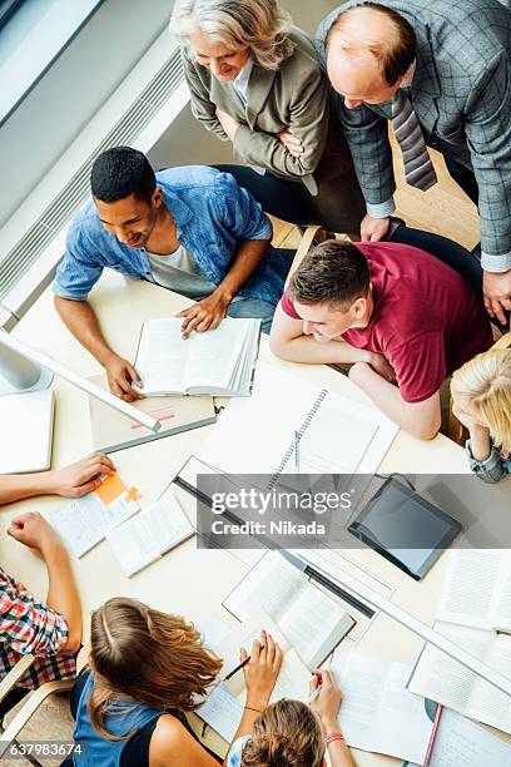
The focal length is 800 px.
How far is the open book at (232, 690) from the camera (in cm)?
193.3
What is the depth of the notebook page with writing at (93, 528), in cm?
220.5
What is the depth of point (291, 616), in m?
2.010
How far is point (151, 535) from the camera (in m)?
2.141
